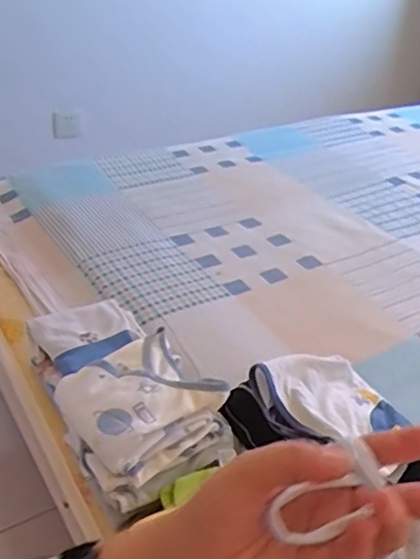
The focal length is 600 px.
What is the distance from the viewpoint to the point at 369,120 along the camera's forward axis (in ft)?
5.581

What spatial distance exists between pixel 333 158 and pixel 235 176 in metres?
0.274

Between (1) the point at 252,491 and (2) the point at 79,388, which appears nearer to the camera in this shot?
(1) the point at 252,491

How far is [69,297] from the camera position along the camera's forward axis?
3.320ft

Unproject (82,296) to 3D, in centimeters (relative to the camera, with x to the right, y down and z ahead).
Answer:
(-21.2, 2.7, 100.0)

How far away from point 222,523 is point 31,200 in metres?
1.027

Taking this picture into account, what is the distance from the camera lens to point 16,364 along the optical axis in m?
0.902

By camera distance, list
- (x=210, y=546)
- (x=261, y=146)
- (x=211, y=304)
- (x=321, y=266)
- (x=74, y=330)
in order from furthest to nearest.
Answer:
1. (x=261, y=146)
2. (x=321, y=266)
3. (x=211, y=304)
4. (x=74, y=330)
5. (x=210, y=546)

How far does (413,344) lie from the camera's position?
85.8cm

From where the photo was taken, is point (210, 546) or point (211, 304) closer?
point (210, 546)

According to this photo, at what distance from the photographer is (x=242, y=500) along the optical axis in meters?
0.308

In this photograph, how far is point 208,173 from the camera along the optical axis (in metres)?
1.335

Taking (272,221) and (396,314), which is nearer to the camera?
(396,314)

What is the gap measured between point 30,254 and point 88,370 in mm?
461

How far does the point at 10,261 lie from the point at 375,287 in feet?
2.024

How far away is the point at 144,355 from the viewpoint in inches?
26.60

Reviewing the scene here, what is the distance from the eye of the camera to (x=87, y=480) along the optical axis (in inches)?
25.90

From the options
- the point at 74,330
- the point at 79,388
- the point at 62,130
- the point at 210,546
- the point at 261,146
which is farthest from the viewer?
the point at 62,130

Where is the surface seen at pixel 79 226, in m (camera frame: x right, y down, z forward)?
(-0.243, -0.099, 1.114)

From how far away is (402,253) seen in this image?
3.552 ft

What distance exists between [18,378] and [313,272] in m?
0.505

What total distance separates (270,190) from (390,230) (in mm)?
264

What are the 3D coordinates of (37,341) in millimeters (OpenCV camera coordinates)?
(-224, 81, 783)
